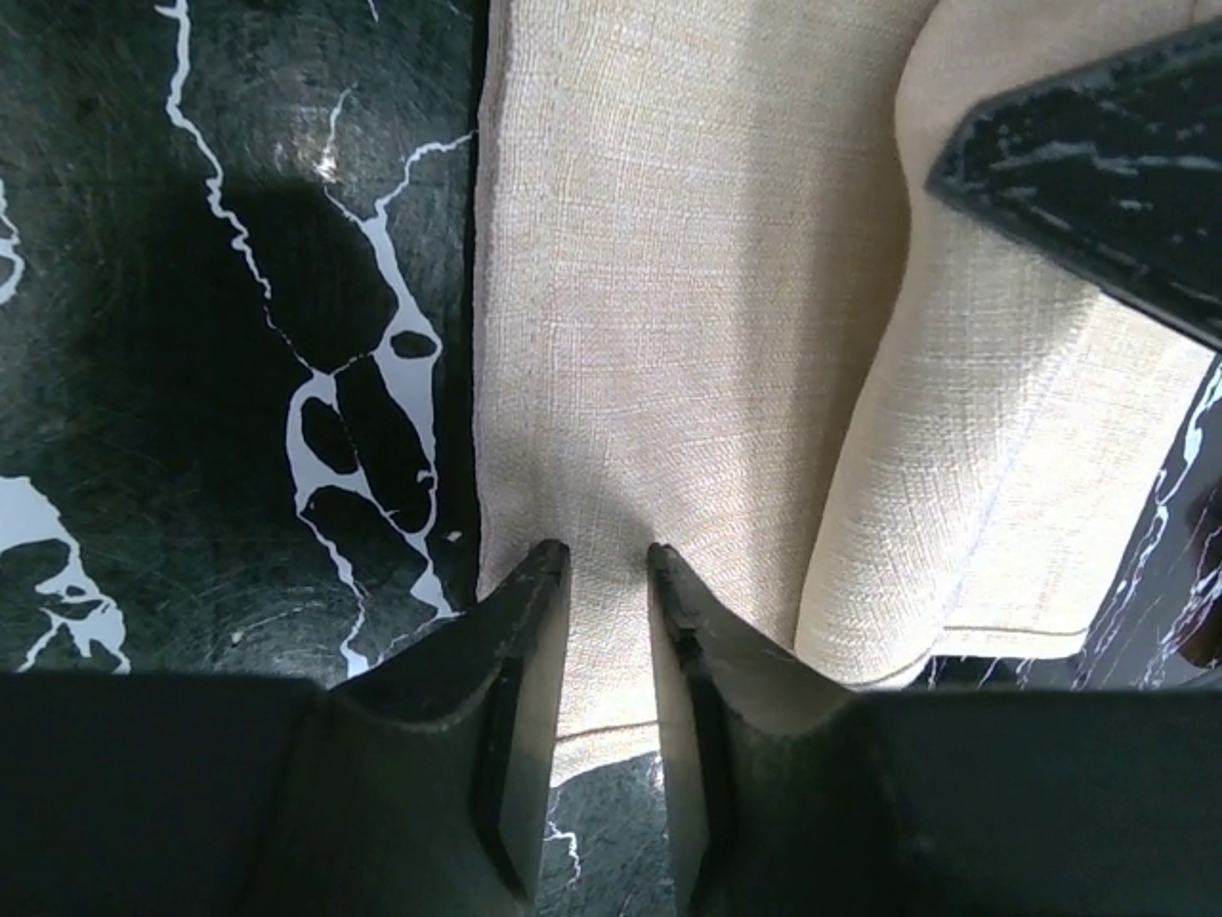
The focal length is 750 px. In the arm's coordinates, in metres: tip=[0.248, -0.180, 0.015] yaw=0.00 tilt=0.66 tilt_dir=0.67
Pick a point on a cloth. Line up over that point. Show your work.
Cloth: pixel (1024, 402)
Where the gripper would land: (591, 549)
Gap right in the image ~ 0.074 m
Gap up in the image ~ 0.033 m
Image right, in the arm's axes = (cos(yaw), sin(yaw)) = (cos(0.00), sin(0.00)) = (1.000, 0.000)
Image up, in the arm's axes = (-sin(yaw), cos(yaw)) = (0.000, 1.000)
Move = gap right * image right + gap up * image up = 0.074 * (1.000, 0.000) + 0.033 * (0.000, 1.000) = (0.074, 0.033) m
Goal = tip + move = (0.248, -0.180) + (0.074, 0.033) = (0.322, -0.147) m
Length of the move = sqrt(0.074**2 + 0.033**2) = 0.081 m
Lined up already (within 0.02 m)? 0.081 >= 0.02, so no
